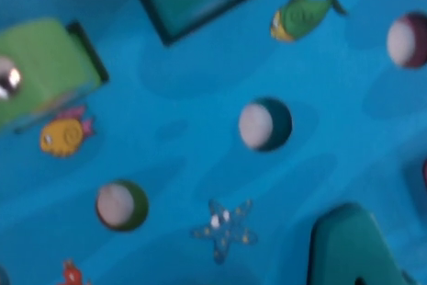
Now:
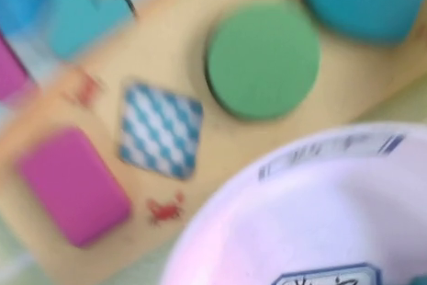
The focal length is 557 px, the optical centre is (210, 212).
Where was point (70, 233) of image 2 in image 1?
out of view
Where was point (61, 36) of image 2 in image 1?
out of view
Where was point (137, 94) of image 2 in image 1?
out of view
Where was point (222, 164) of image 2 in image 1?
out of view
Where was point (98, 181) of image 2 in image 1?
out of view
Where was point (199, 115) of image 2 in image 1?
out of view
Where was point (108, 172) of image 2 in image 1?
out of view
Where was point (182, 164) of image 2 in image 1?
out of view
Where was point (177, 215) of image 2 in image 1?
out of view
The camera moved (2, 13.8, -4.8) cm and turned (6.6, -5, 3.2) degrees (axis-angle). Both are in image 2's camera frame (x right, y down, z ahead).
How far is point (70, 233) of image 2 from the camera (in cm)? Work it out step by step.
In image 1: out of view, so can't triangulate
Depth ≈ 19.0 cm
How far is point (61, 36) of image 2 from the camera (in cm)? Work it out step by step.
In image 1: out of view, so can't triangulate
Depth ≈ 17.8 cm
